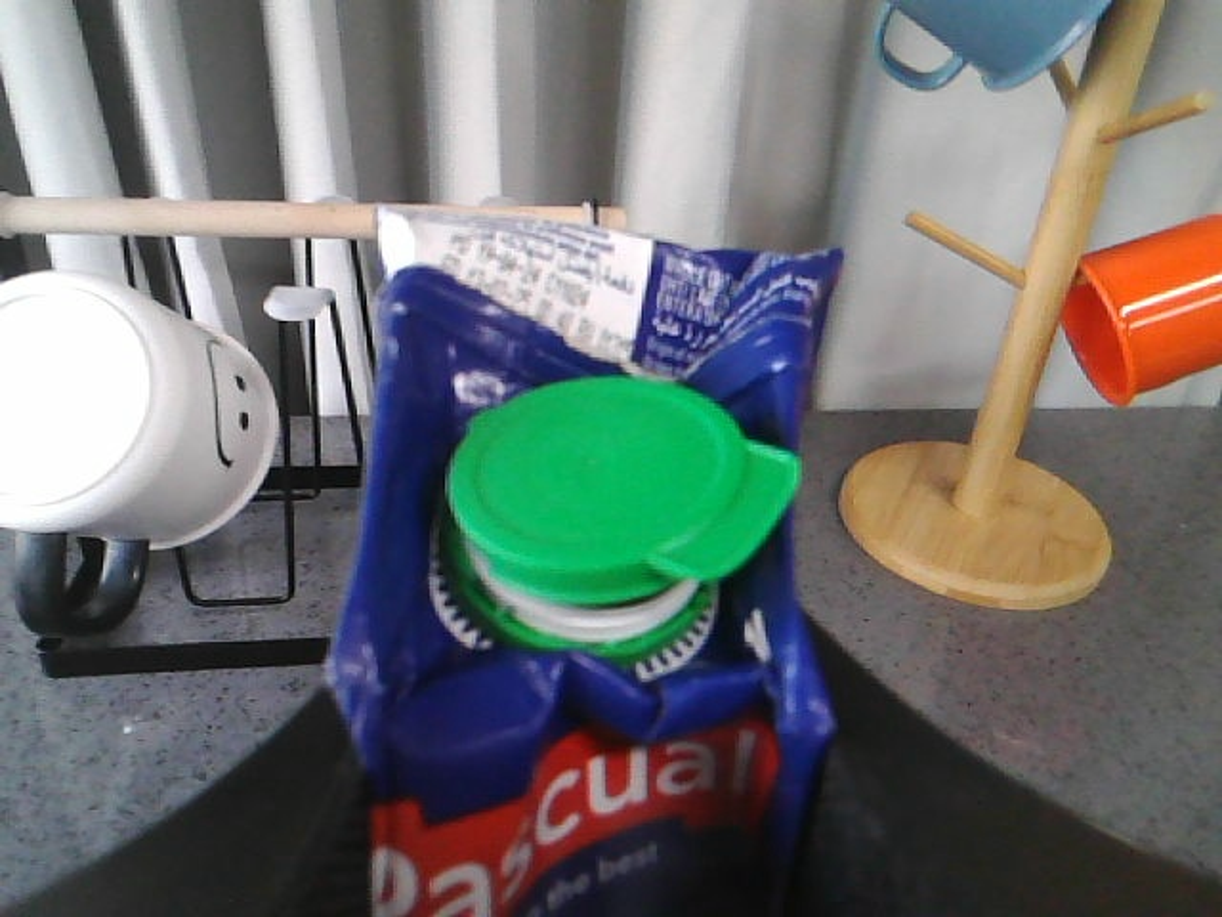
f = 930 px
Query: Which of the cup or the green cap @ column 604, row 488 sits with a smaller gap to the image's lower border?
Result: the green cap
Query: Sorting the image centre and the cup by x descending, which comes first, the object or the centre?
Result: the object
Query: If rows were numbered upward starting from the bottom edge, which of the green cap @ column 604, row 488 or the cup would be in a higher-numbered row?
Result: the cup
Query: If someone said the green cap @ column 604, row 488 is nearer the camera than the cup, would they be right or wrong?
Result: right
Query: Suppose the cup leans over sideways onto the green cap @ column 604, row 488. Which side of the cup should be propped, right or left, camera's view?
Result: left
